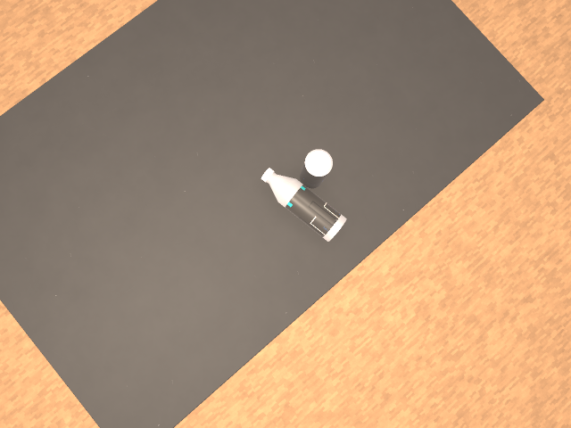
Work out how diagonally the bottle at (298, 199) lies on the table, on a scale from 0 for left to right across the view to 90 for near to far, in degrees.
39°

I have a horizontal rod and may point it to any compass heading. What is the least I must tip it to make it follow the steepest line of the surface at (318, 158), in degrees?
0°

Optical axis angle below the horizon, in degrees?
83°

